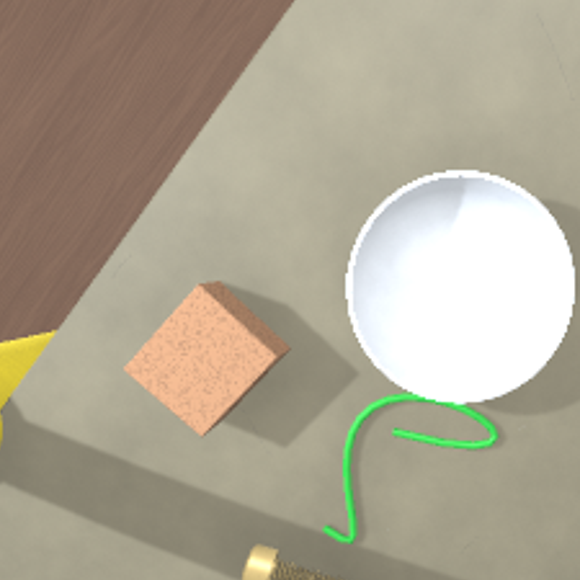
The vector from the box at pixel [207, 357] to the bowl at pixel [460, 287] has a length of 7.0 inches.
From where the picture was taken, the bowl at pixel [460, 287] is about 15.6 inches away.
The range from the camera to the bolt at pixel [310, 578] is 16.6 inches.
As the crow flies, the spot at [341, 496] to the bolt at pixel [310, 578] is 2.7 inches.
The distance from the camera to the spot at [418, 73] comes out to 15.8 inches.
